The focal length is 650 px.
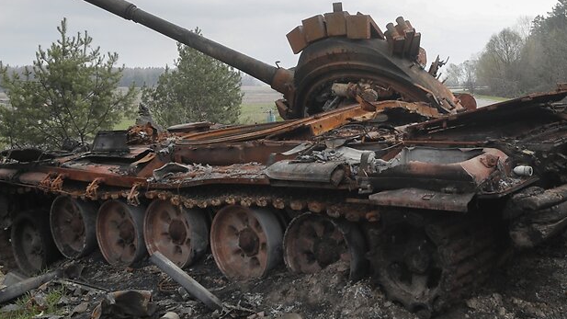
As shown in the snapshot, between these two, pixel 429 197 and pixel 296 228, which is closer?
pixel 429 197

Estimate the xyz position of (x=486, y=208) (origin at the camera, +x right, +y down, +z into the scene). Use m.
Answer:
(1.73, 0.41, 5.48)

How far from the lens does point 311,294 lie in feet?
20.9

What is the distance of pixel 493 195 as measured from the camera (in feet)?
16.3

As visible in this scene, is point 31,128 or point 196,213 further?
point 31,128

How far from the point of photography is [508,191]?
504cm

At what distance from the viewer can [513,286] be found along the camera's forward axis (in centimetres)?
616

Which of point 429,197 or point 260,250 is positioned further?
point 260,250

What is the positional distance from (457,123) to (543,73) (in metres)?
35.9

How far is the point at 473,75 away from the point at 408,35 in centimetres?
7176

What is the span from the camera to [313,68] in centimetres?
944

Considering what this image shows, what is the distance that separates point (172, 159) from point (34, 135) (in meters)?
12.6

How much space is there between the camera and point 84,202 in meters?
9.25

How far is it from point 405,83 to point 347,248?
3.11 m

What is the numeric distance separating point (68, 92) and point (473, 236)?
16.7m

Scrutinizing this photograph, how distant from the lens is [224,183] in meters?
7.08

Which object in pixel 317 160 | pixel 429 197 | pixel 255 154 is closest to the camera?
pixel 429 197

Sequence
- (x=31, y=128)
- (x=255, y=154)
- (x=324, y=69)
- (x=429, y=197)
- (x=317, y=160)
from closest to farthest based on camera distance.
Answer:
(x=429, y=197)
(x=317, y=160)
(x=255, y=154)
(x=324, y=69)
(x=31, y=128)

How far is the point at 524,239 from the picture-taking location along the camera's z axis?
5015 millimetres

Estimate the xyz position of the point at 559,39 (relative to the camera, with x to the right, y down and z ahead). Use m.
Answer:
(16.49, -7.11, 37.34)

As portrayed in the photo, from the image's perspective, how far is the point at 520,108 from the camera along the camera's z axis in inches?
239

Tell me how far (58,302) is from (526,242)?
5.31 metres

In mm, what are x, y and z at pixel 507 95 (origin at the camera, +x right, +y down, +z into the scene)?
(16926, -4825, 47750)
